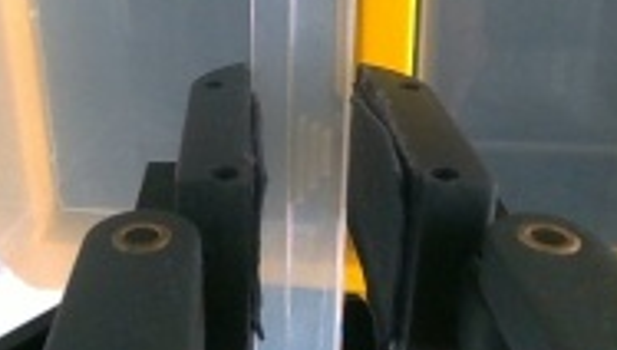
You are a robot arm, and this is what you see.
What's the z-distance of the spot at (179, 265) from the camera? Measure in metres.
0.068 metres

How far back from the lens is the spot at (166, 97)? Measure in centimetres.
17.5 centimetres

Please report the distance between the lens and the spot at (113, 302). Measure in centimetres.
6.3 centimetres

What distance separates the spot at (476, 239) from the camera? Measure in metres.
0.079 metres

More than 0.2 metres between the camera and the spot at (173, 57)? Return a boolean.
False

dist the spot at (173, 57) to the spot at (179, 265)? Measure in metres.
0.111 metres

